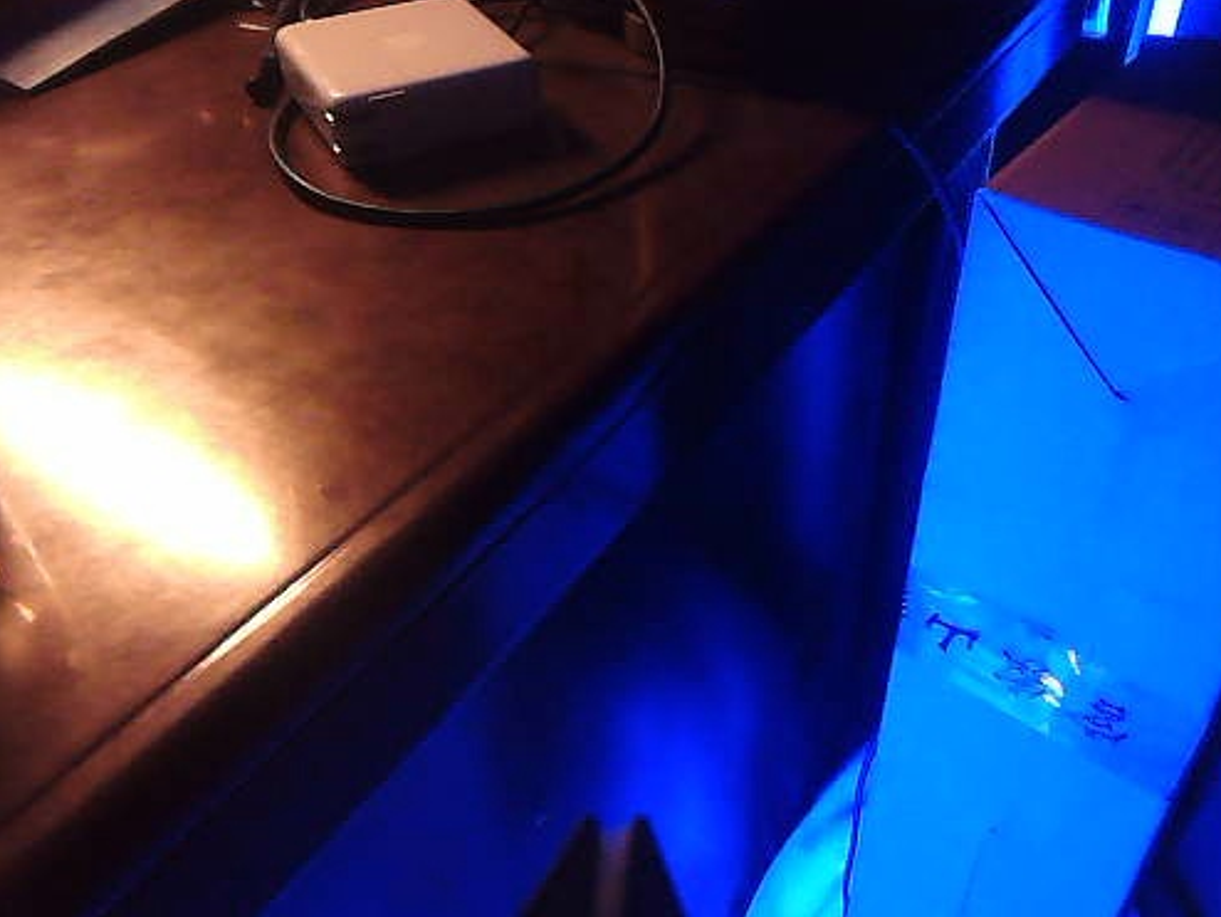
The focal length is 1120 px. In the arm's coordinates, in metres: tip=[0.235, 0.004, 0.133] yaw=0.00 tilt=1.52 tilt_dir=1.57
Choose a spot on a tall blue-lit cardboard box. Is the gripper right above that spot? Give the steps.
Tall blue-lit cardboard box: pixel (1123, 532)
Going straight down, the gripper lands: below the picture
Offset right in the picture ≈ 0.136 m
Offset up in the picture ≈ 0.226 m
Picture right, in the arm's axes = (cos(yaw), sin(yaw)) = (cos(0.00), sin(0.00)) = (1.000, 0.000)
Picture up, in the arm's axes = (-sin(yaw), cos(yaw)) = (0.000, 1.000)
Move = offset right · picture right + offset up · picture up = 0.136 · (1.000, 0.000) + 0.226 · (0.000, 1.000) = (0.136, 0.226) m
New position = tip + move = (0.235, 0.004) + (0.136, 0.226) = (0.371, 0.230) m
Length of the move = √(0.136² + 0.226²) = 0.264 m
Lined up (within 0.02 m)? 0.264 ≥ 0.02, so no
